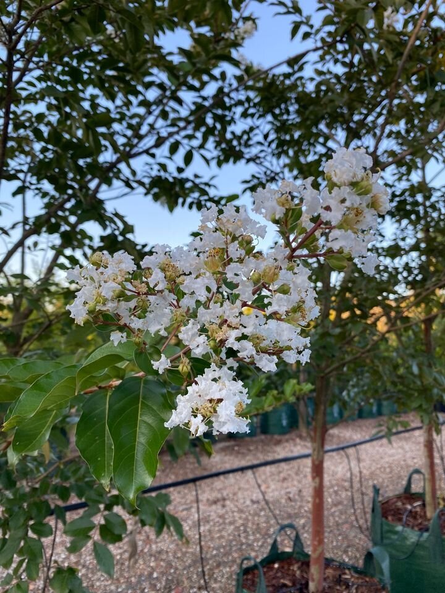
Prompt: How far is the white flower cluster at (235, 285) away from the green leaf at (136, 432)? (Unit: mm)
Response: 136 mm

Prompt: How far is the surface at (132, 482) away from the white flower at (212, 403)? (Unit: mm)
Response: 81 mm

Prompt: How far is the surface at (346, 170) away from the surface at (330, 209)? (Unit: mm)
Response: 30 mm

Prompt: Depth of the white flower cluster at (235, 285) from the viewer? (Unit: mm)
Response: 490 mm

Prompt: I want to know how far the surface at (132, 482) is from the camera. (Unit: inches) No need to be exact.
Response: 18 in

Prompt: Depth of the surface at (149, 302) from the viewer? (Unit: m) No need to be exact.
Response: 0.49 m

